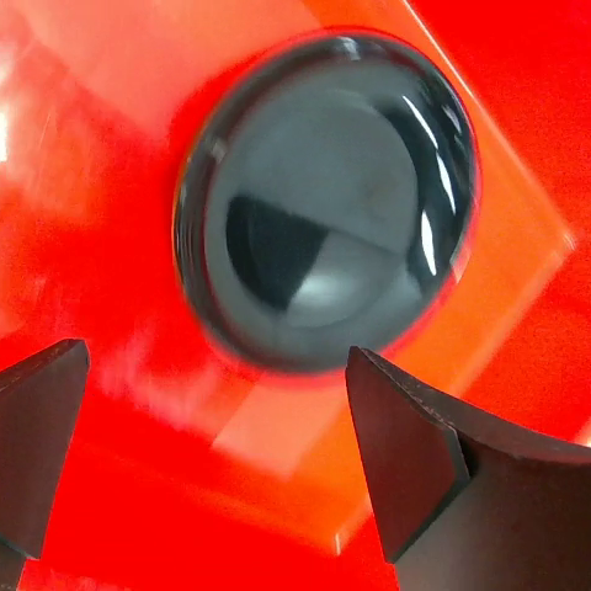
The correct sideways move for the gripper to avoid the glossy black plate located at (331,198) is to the left.
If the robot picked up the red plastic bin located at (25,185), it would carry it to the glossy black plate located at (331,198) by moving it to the right in the frame.
